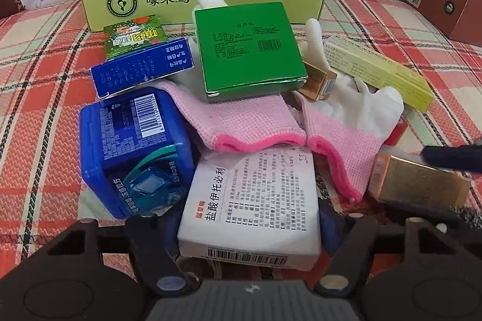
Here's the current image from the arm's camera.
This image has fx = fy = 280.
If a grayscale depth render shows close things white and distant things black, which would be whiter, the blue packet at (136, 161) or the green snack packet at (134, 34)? the blue packet
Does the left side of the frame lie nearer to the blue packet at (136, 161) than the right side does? yes
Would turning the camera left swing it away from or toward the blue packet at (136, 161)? toward
